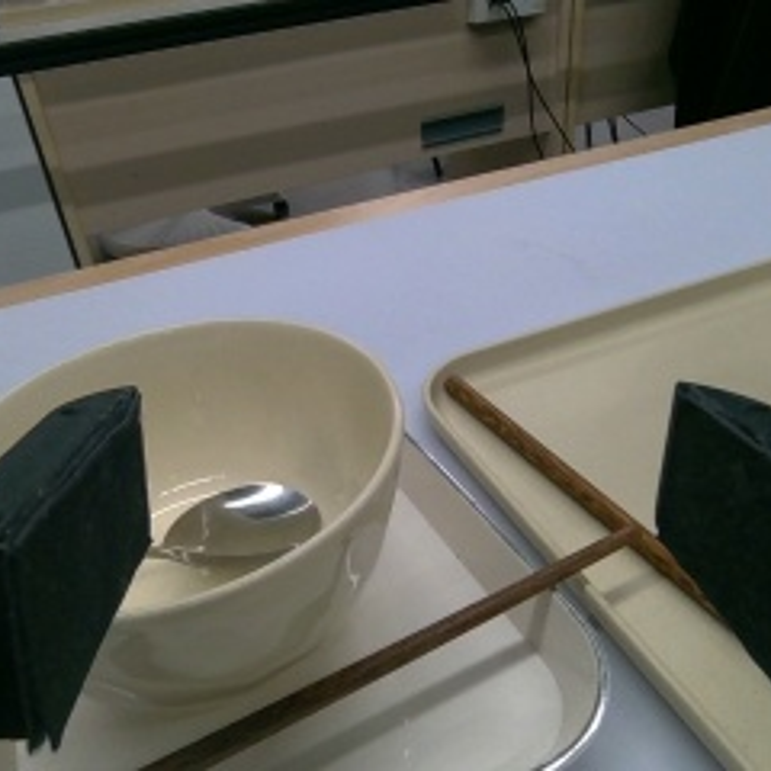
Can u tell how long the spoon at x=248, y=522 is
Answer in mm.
close to 44mm

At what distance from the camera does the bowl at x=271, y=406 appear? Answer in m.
Looks like 0.230m.

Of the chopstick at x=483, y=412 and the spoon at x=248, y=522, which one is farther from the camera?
The chopstick lies farther out.

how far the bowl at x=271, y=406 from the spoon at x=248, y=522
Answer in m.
About 0.042m apart.

